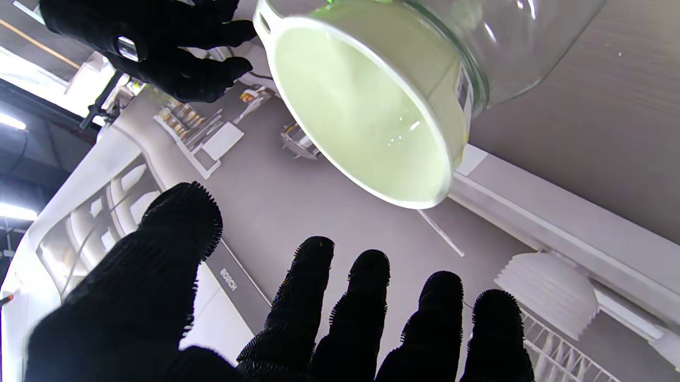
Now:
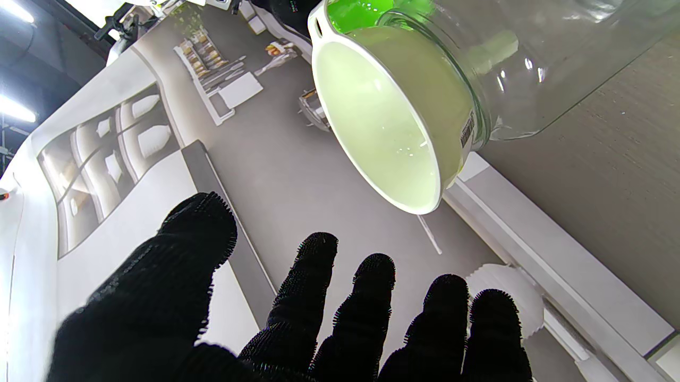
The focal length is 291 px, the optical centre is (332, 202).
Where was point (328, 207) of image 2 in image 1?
[333, 235]
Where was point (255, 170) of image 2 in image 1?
[252, 214]
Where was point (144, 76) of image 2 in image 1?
[129, 149]
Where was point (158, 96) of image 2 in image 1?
[145, 165]
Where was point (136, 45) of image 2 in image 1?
[117, 122]
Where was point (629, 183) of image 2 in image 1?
[647, 129]
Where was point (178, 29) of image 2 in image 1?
[154, 100]
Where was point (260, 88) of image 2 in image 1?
[241, 134]
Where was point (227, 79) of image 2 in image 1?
[208, 133]
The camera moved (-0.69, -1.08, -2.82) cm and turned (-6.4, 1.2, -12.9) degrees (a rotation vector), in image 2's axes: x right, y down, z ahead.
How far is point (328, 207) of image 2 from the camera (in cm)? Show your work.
In image 1: (333, 235)
Lens distortion: small
Without the rotation = (333, 235) rotated by (6.4, -1.2, 12.9) degrees = (323, 201)
Disparity in y = 201 - 207 = -6 px, too small to triangulate
Estimated depth: about 53.0 cm
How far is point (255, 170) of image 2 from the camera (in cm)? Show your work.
In image 1: (252, 214)
Lens distortion: small
Without the rotation = (252, 214) rotated by (6.4, -1.2, 12.9) degrees = (248, 163)
Disparity in x = 248 - 255 = -7 px, too small to triangulate
Estimated depth: about 58.7 cm
